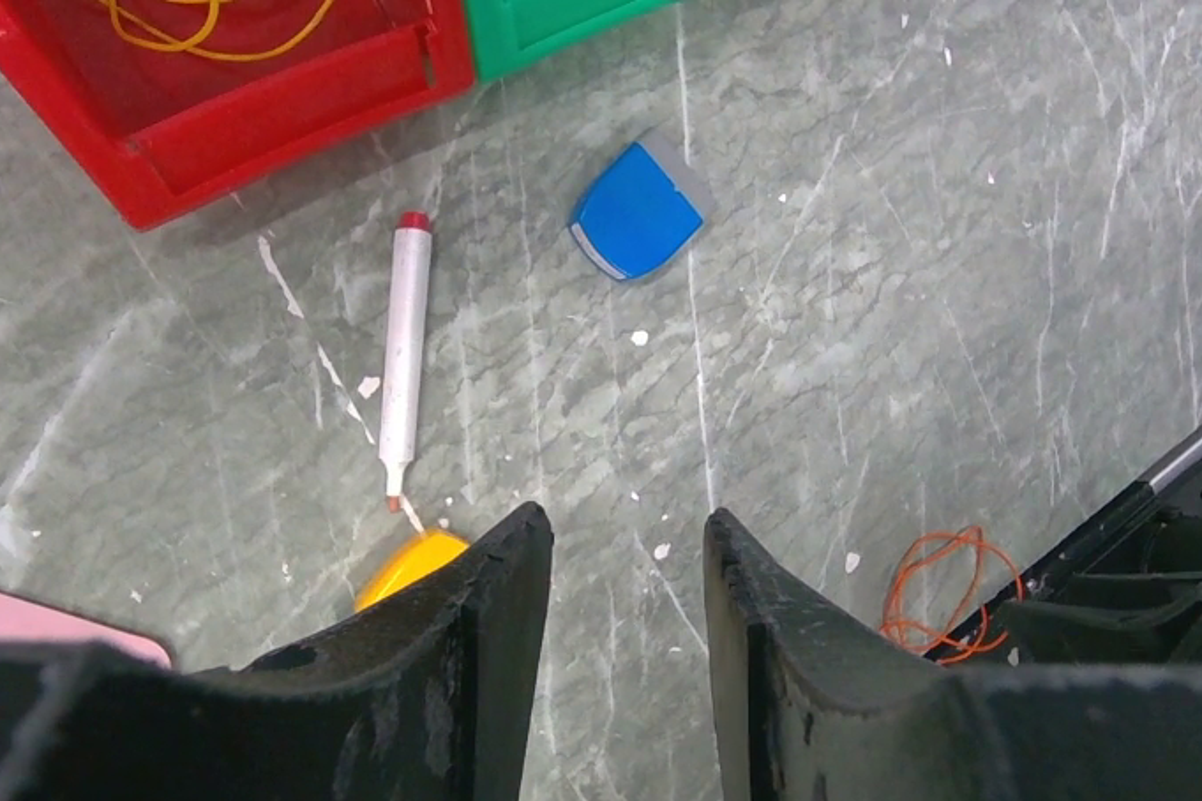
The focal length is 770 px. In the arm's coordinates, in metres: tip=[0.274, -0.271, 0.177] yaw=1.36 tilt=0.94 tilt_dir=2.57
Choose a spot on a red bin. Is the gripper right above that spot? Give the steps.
Red bin: at (177, 124)
Going straight down, the gripper lands at: (459, 459)
Error right in the image ~ -0.090 m
Error up in the image ~ 0.102 m
Image right, in the arm's axes = (cos(yaw), sin(yaw)) = (cos(1.36), sin(1.36)) = (0.209, 0.978)
Image up, in the arm's axes = (-sin(yaw), cos(yaw)) = (-0.978, 0.209)
Move = error right * image right + error up * image up = -0.090 * (0.209, 0.978) + 0.102 * (-0.978, 0.209) = (-0.119, -0.067) m
New position = tip + move = (0.274, -0.271) + (-0.119, -0.067) = (0.155, -0.338) m
Distance to move = sqrt((-0.119)**2 + (-0.067)**2) = 0.137 m
Lined up (within 0.02 m)? 0.137 >= 0.02, so no
